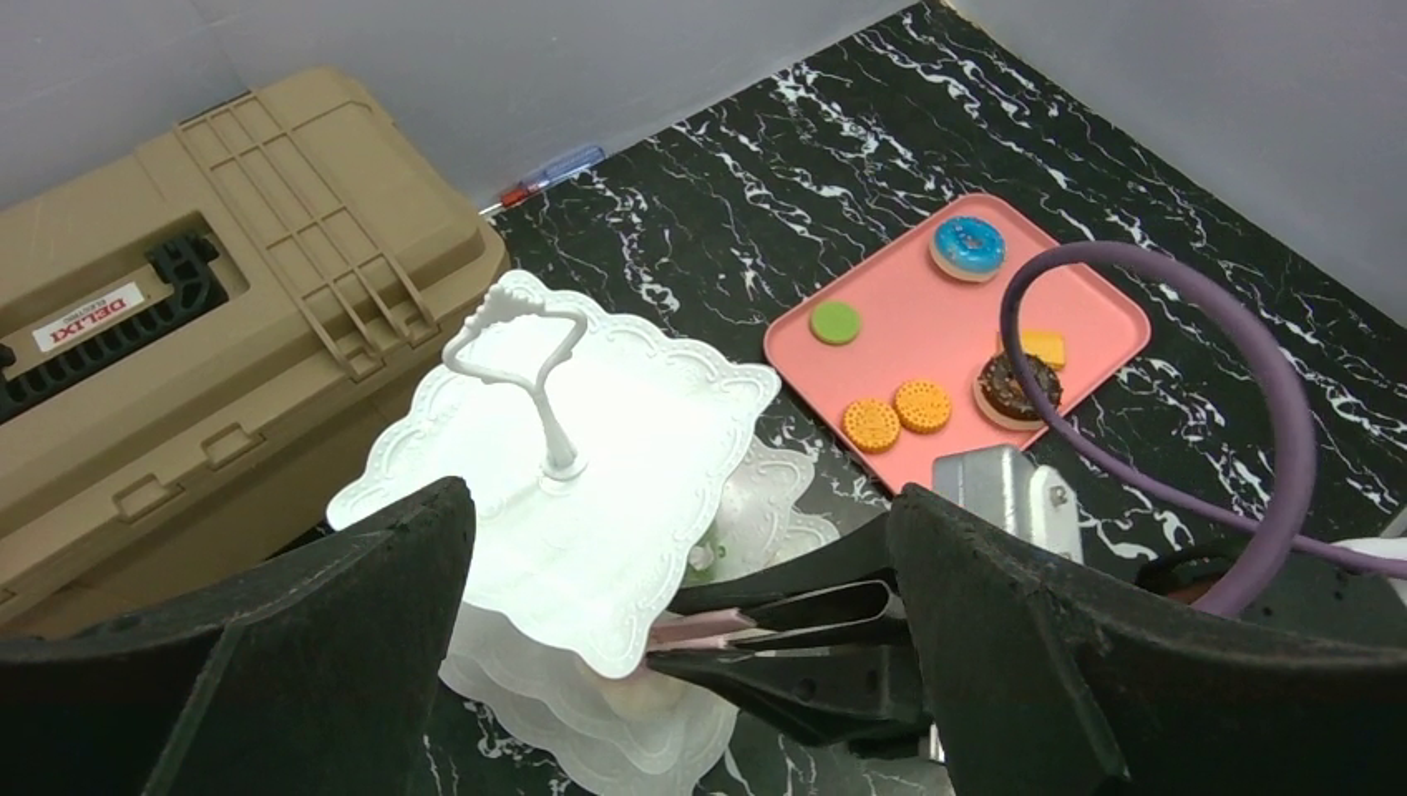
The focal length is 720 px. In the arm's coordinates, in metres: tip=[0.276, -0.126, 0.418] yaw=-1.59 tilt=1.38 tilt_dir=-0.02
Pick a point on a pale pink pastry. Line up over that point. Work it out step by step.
Pale pink pastry: at (717, 627)
Going straight down, the gripper lands at: (674, 644)
Error right in the image ~ 0.017 m
Error up in the image ~ 0.005 m
Image right, in the arm's axes = (cos(yaw), sin(yaw)) = (cos(-1.59), sin(-1.59)) = (-0.019, -1.000)
Image up, in the arm's axes = (-sin(yaw), cos(yaw)) = (1.000, -0.019)
Move = error right * image right + error up * image up = 0.017 * (-0.019, -1.000) + 0.005 * (1.000, -0.019) = (0.005, -0.017) m
New position = tip + move = (0.276, -0.126) + (0.005, -0.017) = (0.281, -0.143) m
Length of the move = sqrt(0.005**2 + (-0.017)**2) = 0.018 m
Lined up already (within 0.02 m)? 0.018 < 0.02, so yes
